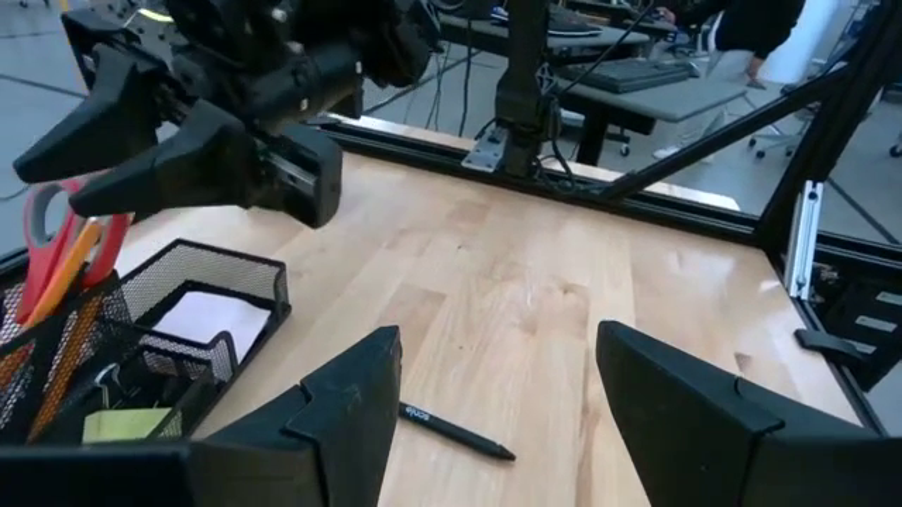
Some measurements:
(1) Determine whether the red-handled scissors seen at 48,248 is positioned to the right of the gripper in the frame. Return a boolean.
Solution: false
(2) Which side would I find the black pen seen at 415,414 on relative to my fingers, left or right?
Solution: left
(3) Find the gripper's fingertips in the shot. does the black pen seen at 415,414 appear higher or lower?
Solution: lower
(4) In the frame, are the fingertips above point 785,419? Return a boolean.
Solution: true
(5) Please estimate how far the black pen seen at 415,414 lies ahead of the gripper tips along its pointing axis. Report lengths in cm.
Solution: about 17.3 centimeters
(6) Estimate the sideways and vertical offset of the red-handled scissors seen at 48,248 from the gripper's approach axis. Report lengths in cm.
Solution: left by 25.1 centimeters, then down by 3.0 centimeters
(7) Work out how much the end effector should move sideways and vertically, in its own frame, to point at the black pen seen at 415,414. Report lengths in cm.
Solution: left by 3.9 centimeters, then down by 16.2 centimeters
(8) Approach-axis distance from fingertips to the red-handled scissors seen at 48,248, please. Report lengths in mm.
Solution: about 155 millimeters
